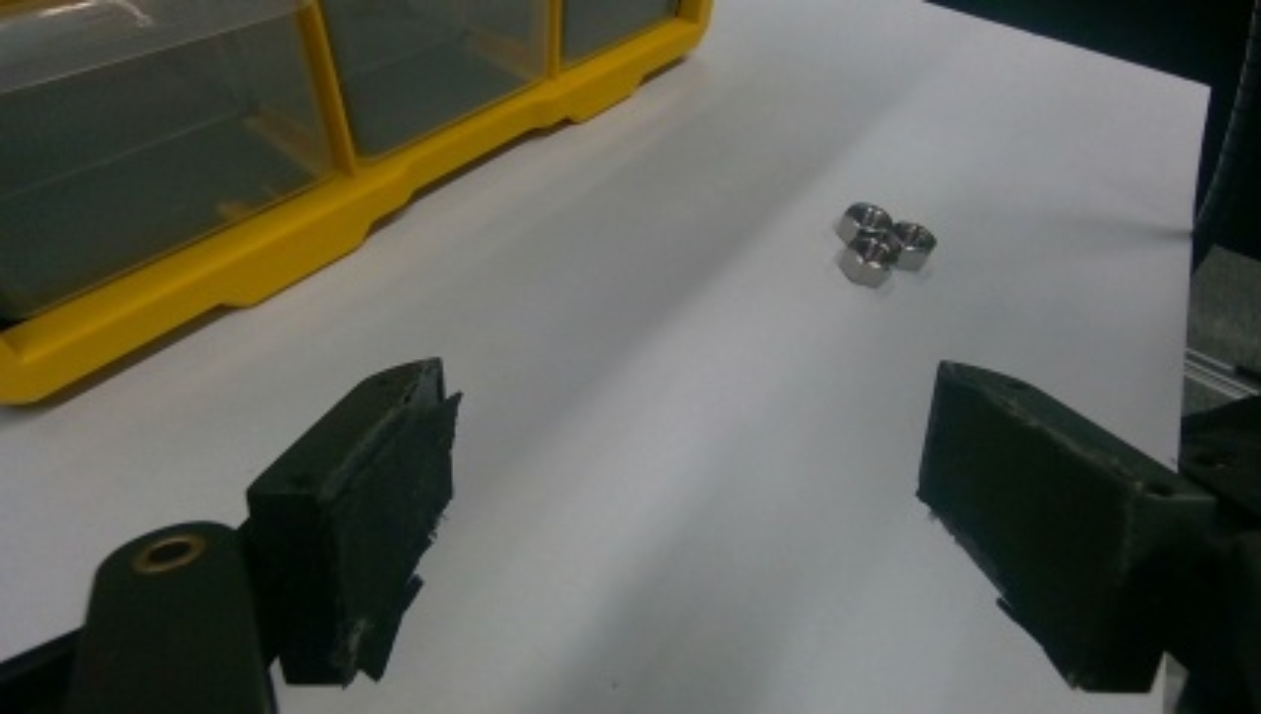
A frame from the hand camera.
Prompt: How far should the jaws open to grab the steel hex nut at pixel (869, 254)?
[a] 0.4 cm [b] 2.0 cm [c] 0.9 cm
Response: [b]

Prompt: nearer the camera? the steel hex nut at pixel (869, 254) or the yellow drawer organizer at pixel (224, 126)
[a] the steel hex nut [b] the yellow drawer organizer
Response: [b]

